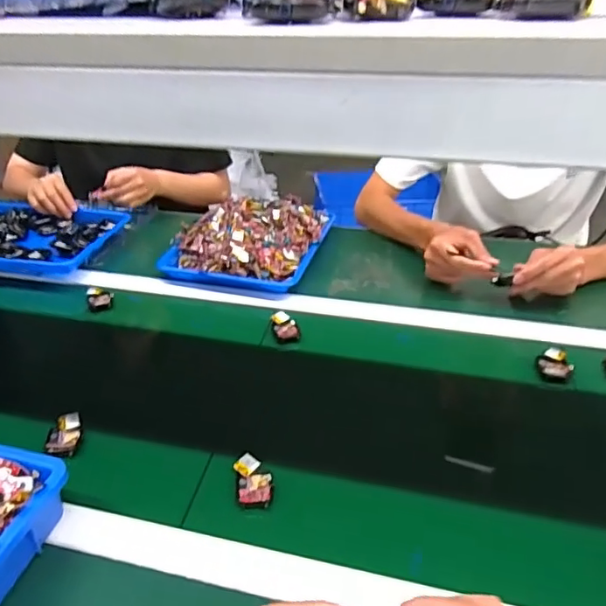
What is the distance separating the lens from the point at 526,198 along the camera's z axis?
100.4 centimetres

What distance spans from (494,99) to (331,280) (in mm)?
449

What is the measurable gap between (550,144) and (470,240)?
29.3 cm

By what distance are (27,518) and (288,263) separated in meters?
0.54

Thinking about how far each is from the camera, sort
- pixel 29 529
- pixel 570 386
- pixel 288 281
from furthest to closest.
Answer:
pixel 288 281, pixel 570 386, pixel 29 529

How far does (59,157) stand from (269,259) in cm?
60.0

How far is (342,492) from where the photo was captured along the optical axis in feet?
1.68

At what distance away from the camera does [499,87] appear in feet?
3.15

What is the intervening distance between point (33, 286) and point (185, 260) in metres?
0.26

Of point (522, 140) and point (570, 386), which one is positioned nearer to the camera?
point (570, 386)

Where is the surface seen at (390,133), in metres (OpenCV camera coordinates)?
(0.169, -0.330, 1.055)

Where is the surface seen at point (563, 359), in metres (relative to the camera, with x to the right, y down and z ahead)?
(0.329, 0.072, 0.690)

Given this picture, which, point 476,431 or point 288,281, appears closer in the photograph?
point 288,281

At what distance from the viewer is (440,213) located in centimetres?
117.6

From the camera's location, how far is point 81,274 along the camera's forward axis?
858mm

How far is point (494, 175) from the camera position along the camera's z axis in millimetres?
999

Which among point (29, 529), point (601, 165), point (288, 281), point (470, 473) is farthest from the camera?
point (470, 473)

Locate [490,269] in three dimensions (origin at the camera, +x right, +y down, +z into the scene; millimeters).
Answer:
(274, -49, 800)

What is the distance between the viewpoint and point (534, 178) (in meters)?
0.99

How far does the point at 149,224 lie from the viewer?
1.07 m

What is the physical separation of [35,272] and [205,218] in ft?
0.99

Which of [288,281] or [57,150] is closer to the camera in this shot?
[288,281]

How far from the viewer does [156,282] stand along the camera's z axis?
33.50 inches
